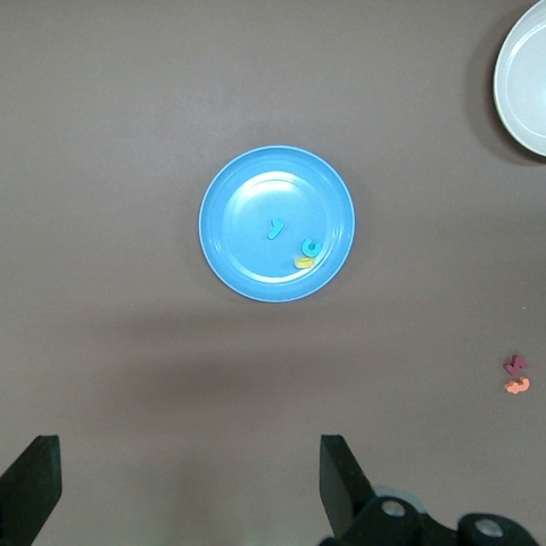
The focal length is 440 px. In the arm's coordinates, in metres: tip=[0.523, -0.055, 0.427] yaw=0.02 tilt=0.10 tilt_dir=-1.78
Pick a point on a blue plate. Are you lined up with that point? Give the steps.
Blue plate: pixel (233, 243)
Spot straight below the gripper: (219, 266)
Offset right in the picture ≈ 0.019 m
Offset up in the picture ≈ 0.027 m
Picture right, in the arm's axes = (cos(yaw), sin(yaw)) = (cos(0.02), sin(0.02)) = (1.000, 0.020)
Picture up, in the arm's axes = (-sin(yaw), cos(yaw)) = (-0.020, 1.000)
Move = offset right × picture right + offset up × picture up = 0.019 × (1.000, 0.020) + 0.027 × (-0.020, 1.000) = (0.018, 0.027) m
Target = tip + move = (0.523, -0.055) + (0.018, 0.027) = (0.541, -0.028) m
Distance to move = √(0.018² + 0.027²) = 0.032 m
Lined up (within 0.02 m)? 0.032 ≥ 0.02, so no
